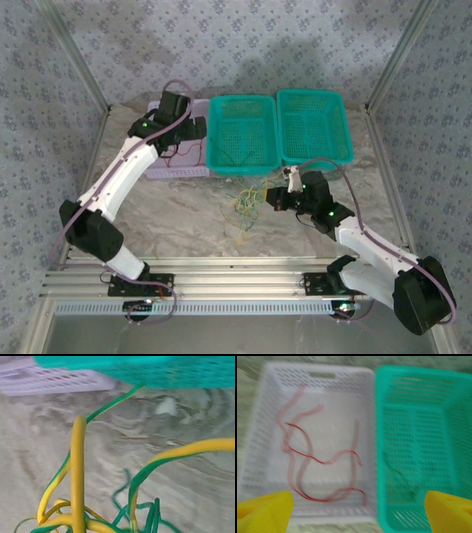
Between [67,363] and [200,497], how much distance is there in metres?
0.136

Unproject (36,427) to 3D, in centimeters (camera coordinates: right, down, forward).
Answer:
(-10.9, -2.3, 42.4)

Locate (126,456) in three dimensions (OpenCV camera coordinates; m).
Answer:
(0.008, 0.012, 0.300)

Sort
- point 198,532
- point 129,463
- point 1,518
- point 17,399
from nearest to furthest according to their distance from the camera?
point 198,532, point 129,463, point 1,518, point 17,399

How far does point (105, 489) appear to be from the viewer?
300mm

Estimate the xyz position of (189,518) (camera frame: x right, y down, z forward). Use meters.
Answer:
(0.053, 0.055, 0.235)

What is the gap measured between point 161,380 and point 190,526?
0.120 meters

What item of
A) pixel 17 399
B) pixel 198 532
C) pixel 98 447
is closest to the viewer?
pixel 198 532

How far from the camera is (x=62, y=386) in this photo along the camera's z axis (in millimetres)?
380

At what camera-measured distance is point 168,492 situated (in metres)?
0.256

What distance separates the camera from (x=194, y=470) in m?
0.249

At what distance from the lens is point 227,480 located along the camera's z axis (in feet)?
0.754

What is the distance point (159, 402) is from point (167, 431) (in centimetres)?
3.3

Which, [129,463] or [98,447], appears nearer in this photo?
[129,463]

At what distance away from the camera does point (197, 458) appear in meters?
0.252

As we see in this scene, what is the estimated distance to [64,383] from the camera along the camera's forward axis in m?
0.369

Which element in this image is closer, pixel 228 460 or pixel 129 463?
pixel 228 460

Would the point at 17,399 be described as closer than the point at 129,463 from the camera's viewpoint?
No

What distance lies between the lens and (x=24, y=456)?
41.4 centimetres

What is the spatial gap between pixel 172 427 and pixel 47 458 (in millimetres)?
168

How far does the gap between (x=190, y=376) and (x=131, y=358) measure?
0.244ft

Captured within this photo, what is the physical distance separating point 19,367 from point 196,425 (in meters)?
0.191

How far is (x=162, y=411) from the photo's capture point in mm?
295
